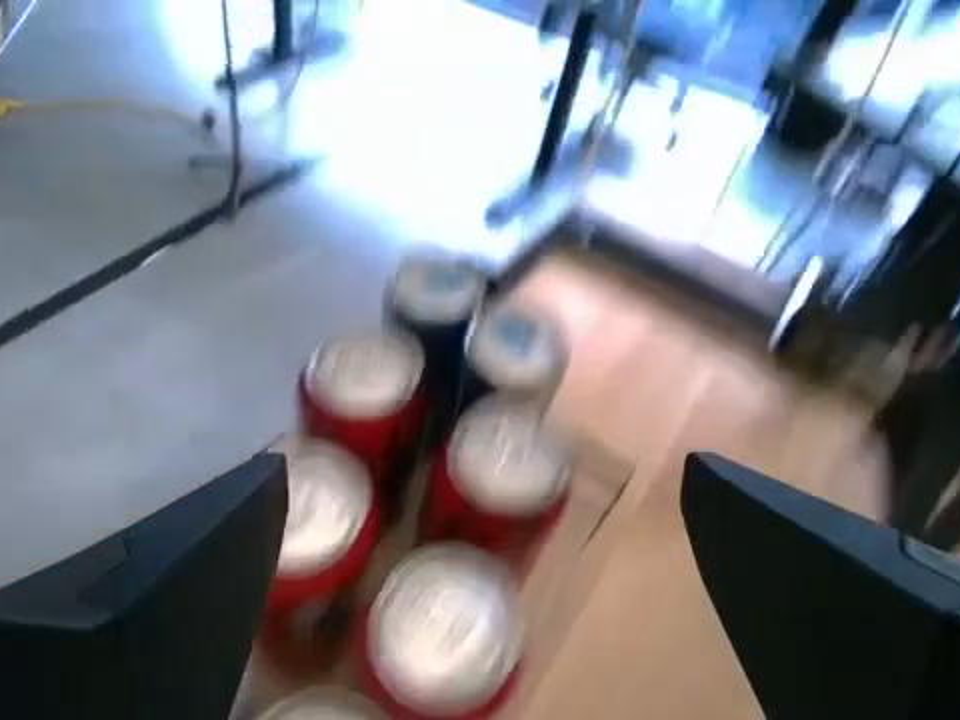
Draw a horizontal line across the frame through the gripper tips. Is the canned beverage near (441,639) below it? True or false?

true

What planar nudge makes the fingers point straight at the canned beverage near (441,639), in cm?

left by 0.2 / down by 11.6

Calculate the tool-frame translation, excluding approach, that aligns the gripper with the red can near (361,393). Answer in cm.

left by 3.7 / down by 5.8

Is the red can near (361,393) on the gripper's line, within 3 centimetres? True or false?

false

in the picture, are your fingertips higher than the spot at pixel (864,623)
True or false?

true

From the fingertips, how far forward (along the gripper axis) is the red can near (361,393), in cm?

18.0

